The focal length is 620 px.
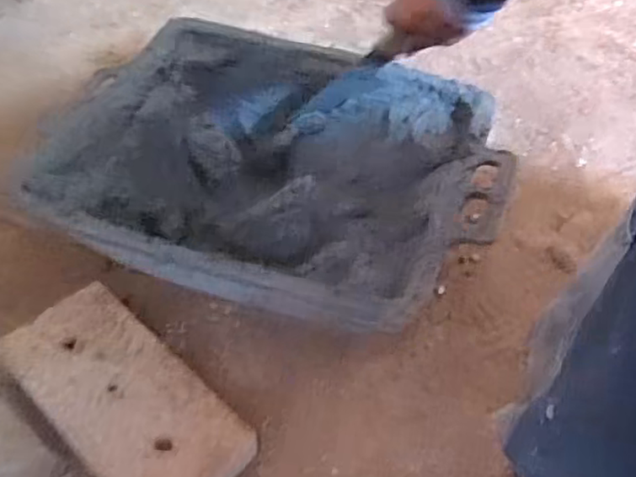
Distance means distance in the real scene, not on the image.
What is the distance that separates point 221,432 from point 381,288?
180 mm

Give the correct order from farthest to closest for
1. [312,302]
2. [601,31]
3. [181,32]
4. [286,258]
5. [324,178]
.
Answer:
[601,31]
[181,32]
[324,178]
[286,258]
[312,302]

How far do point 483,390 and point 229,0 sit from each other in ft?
2.68

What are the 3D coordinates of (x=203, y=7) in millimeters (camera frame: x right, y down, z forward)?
(-195, -400, 1074)

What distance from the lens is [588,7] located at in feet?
3.53

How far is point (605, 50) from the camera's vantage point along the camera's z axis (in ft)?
3.23

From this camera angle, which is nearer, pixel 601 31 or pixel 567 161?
pixel 567 161

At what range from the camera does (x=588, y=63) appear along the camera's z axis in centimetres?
95.7

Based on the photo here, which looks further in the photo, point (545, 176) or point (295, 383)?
point (545, 176)

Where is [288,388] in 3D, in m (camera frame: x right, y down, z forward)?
(-0.027, 0.143, 0.602)

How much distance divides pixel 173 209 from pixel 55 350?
0.660 feet

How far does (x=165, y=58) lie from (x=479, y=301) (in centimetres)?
47.6

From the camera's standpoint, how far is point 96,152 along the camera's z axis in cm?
67.8

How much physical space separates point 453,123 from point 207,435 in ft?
1.41

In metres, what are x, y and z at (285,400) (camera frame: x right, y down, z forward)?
(-0.029, 0.153, 0.593)

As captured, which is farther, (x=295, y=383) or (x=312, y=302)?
(x=295, y=383)

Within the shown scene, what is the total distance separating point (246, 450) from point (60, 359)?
0.19m

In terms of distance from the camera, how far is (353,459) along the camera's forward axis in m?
0.55

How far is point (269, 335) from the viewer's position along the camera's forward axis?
0.64 m

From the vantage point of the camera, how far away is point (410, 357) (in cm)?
61.5

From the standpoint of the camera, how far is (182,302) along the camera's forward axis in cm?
66.2

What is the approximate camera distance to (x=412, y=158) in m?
0.68

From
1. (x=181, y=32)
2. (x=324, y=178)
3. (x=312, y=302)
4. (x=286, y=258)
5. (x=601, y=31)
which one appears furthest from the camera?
(x=601, y=31)
